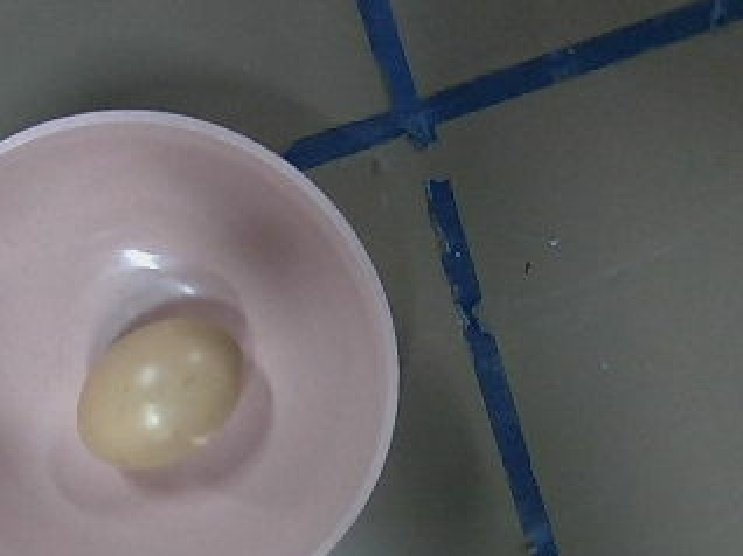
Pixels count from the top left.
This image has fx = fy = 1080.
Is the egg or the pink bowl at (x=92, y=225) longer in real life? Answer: the pink bowl
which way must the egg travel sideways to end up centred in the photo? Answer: right
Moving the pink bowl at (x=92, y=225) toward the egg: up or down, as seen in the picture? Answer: down
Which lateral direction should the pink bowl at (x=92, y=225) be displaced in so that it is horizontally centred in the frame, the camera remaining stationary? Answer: right
